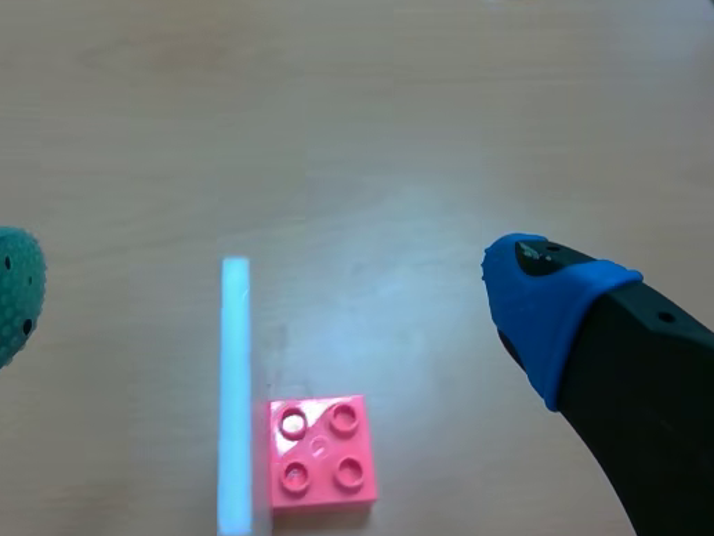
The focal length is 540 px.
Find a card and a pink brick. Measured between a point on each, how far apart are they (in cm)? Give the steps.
Card: at (234, 408), depth ≈ 9.9 cm
Pink brick: at (322, 452), depth ≈ 17.4 cm
Gap in the image plane ≈ 4.2 cm
Depth gap = 17.4 − 9.9 = 7.5 cm
Straight-line distance = √(gap in the image plane² + depth gap²) = √(4.2² + 7.5²) = 8.6 cm
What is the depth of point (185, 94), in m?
0.290
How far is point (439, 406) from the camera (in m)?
0.208
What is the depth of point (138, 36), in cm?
31.2
